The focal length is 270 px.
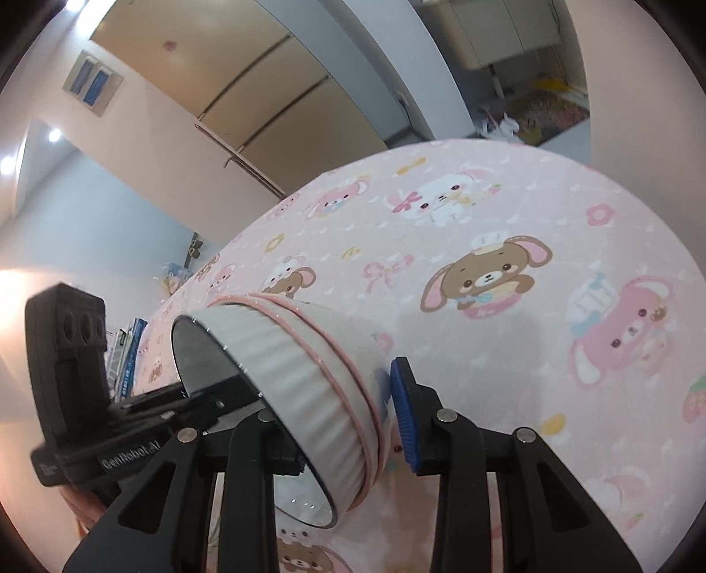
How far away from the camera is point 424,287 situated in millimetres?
191

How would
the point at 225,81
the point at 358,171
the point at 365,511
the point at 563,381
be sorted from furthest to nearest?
the point at 225,81 > the point at 358,171 > the point at 365,511 > the point at 563,381

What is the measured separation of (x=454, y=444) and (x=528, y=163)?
232 millimetres

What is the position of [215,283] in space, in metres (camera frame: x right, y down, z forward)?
(-0.225, -0.018, 0.412)

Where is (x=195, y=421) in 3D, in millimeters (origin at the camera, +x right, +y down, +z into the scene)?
(-73, 60, 102)

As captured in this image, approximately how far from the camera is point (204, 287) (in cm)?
43.6

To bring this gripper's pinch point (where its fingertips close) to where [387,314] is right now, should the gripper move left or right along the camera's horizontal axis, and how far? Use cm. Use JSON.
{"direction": "right", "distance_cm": 2.6}

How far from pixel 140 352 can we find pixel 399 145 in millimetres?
1712

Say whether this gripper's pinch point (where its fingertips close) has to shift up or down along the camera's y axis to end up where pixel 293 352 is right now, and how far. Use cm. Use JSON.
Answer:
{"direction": "up", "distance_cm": 1.8}

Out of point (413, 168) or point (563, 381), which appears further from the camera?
point (413, 168)

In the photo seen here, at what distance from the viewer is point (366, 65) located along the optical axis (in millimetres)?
1137

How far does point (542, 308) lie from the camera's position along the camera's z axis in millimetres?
134

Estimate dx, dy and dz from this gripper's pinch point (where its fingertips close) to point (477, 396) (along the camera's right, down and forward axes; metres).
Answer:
(0.072, 0.022, 0.007)

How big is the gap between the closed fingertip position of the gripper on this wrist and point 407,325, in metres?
0.07

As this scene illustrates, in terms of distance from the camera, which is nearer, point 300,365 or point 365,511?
point 300,365

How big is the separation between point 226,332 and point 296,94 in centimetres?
110.9

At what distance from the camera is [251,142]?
3.155 ft

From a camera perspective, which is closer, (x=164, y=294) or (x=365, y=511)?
(x=365, y=511)

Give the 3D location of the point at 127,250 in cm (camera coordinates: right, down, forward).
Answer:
(-248.0, -48.4, 221.4)

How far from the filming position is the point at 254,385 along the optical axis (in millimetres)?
69

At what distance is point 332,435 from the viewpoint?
0.239 ft

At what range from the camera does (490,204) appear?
18.7cm

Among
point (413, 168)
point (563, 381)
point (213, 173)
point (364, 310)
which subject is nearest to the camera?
point (563, 381)

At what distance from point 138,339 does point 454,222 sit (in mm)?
814

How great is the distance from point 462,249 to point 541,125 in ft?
4.94

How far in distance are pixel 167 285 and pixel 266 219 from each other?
2.87 m

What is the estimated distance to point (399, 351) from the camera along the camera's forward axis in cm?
17.9
